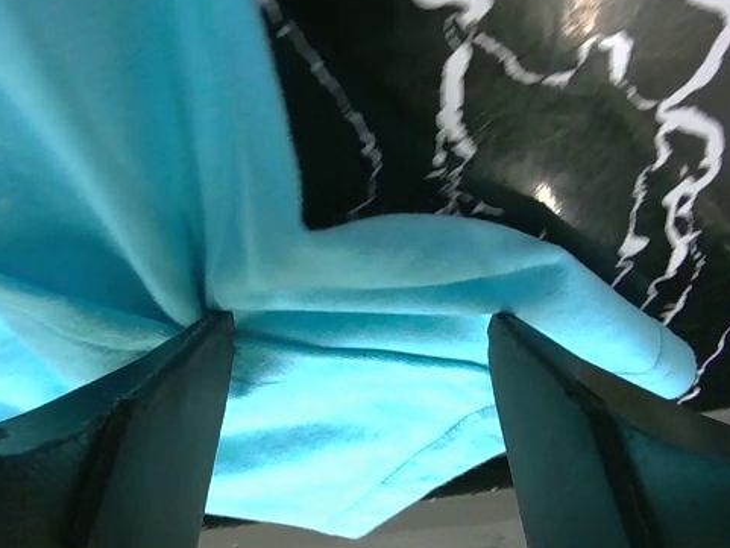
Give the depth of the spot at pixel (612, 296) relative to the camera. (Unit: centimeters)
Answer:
15.6
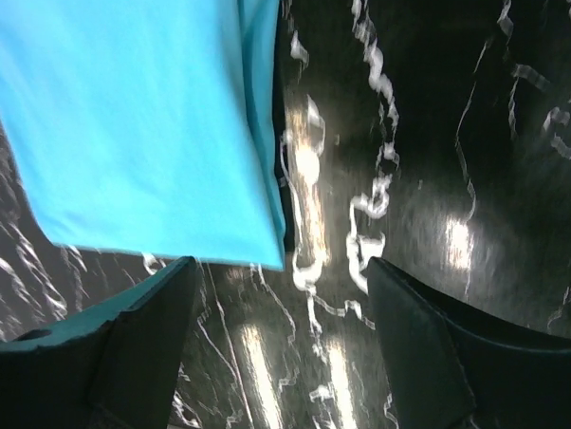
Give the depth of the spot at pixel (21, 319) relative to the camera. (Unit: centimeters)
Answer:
42.0
